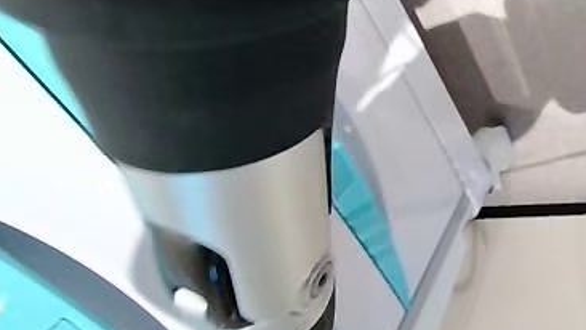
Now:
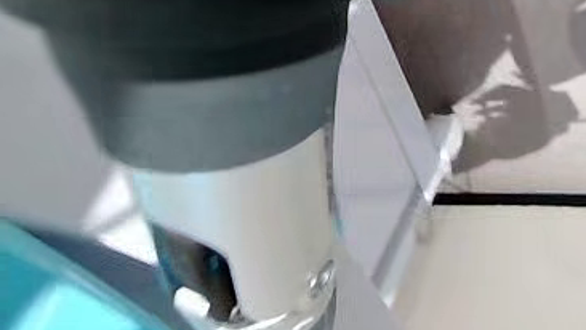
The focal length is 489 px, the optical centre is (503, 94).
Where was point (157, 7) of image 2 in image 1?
on the gripper
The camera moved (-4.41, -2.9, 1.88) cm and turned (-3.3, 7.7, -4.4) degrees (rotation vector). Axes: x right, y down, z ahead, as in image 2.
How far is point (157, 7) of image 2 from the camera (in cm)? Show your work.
Match in image 1: it moves with the camera, so can't triangulate
Depth by eye ~ 4.9 cm
